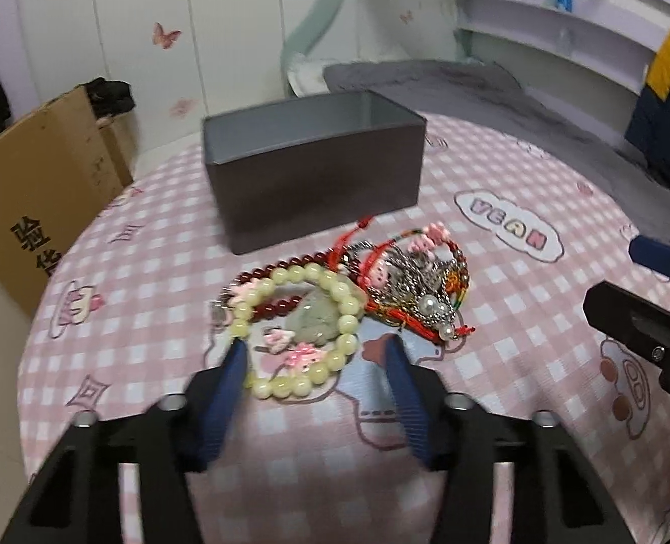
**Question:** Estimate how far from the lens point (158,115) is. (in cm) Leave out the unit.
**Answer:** 107.1

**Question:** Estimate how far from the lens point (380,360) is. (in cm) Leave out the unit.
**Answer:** 14.3

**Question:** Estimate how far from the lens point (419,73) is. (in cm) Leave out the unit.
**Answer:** 112.5

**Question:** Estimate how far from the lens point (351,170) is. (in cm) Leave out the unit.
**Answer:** 18.3

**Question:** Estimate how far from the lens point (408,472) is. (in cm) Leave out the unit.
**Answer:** 10.6

